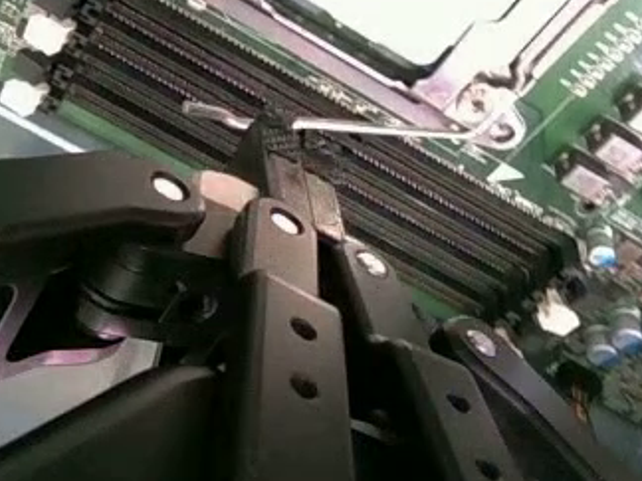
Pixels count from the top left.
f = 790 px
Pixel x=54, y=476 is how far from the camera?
about 65 mm
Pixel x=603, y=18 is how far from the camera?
about 176 mm
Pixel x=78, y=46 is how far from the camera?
about 185 mm
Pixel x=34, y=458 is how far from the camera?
about 66 mm
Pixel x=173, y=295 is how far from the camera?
about 109 mm
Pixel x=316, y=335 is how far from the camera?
about 93 mm
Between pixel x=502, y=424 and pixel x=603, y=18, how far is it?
about 104 mm
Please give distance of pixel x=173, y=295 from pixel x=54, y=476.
about 45 mm
